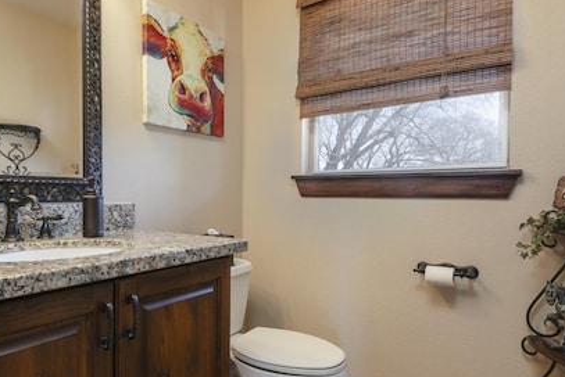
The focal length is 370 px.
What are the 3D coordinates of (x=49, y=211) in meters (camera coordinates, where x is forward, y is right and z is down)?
(1.27, -0.84, 0.08)

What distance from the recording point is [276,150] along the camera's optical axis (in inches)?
83.5

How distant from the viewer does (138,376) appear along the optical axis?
892 mm

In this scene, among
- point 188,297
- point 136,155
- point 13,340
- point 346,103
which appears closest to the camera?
point 13,340

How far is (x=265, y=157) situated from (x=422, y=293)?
3.51 ft

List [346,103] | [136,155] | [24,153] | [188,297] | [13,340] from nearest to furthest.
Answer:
[13,340], [188,297], [24,153], [136,155], [346,103]

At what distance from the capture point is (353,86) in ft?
6.12

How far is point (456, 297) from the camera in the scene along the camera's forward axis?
166cm

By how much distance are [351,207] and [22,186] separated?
1411 mm

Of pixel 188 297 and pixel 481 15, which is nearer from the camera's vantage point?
pixel 188 297

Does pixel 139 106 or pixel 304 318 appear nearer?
pixel 139 106

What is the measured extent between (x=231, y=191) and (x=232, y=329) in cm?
79

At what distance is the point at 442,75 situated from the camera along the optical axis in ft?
5.52

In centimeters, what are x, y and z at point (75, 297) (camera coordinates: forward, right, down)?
(76, -45, 24)

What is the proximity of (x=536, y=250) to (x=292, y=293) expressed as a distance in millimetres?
1126

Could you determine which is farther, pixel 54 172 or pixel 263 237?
pixel 263 237

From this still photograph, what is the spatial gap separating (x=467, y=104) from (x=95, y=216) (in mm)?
1599

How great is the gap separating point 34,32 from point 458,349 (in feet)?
6.85

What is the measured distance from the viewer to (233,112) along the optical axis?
2.16 m

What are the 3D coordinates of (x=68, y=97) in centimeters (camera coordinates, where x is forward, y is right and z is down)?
(135, -81, -34)

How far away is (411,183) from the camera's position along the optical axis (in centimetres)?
174

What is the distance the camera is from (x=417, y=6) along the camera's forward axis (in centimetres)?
174

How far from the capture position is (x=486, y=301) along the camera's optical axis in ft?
5.27
